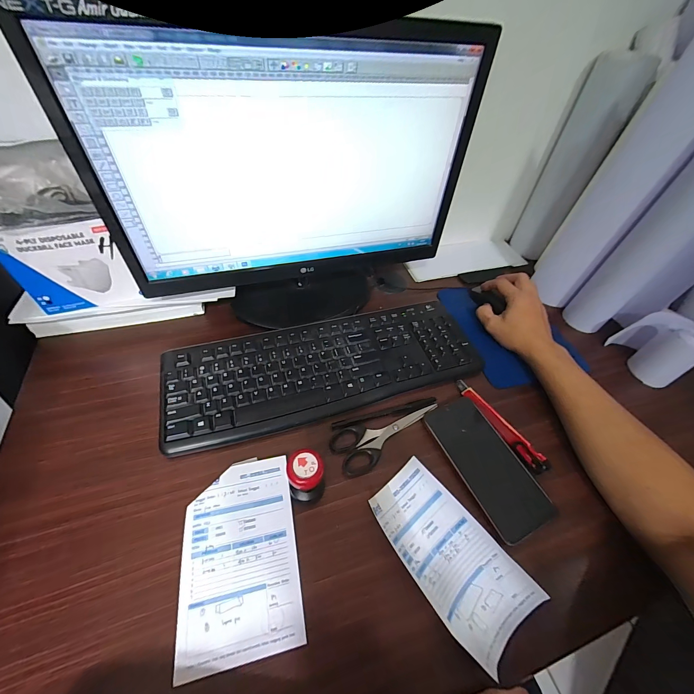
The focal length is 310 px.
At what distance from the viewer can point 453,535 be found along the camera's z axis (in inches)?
12.70

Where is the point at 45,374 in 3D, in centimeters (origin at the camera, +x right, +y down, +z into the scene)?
(-40.3, 3.6, 41.4)

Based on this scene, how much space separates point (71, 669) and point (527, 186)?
2.954 feet

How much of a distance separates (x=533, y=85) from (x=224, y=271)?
0.529m

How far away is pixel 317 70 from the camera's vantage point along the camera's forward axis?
0.301 metres

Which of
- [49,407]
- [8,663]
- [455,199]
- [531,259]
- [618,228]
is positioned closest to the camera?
[8,663]

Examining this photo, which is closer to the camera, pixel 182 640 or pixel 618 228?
pixel 182 640

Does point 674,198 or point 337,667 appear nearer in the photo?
point 337,667

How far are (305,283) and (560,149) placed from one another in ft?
1.645

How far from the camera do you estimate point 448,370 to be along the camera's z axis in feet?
1.476

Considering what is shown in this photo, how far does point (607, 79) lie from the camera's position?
1.474ft

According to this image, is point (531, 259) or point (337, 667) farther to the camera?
point (531, 259)

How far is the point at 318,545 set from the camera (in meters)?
0.306

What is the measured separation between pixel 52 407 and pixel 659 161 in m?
0.833

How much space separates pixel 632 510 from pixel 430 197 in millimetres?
440

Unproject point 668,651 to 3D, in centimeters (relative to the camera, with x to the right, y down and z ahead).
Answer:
(63.8, 60.4, 61.5)

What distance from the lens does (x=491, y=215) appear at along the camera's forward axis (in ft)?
2.024

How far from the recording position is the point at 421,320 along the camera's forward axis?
1.643ft

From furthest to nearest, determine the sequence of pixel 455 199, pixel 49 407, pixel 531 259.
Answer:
pixel 531 259
pixel 455 199
pixel 49 407

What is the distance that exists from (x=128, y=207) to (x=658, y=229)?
2.160 ft

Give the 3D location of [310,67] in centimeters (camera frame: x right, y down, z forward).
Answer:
(-3.5, -26.8, 29.7)

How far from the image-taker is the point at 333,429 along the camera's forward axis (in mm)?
389

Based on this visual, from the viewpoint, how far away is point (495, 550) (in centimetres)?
30.3
